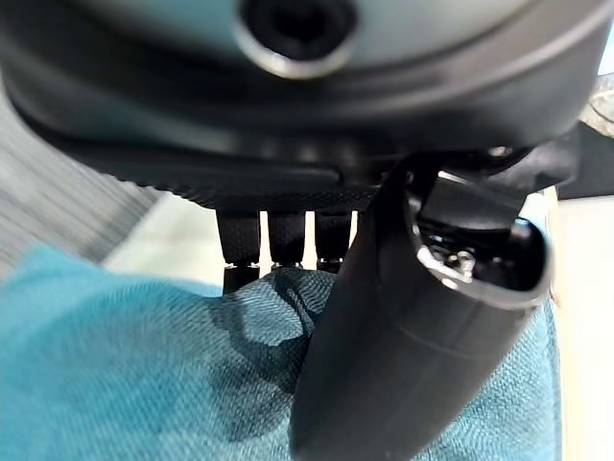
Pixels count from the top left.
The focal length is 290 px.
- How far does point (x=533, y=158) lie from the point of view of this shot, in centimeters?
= 6.2
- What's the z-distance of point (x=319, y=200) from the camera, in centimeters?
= 8.9
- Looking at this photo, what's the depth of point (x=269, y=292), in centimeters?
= 10.4
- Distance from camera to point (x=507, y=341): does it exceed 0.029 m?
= Yes
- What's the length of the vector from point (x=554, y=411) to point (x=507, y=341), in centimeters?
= 7.3
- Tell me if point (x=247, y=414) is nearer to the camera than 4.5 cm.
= No
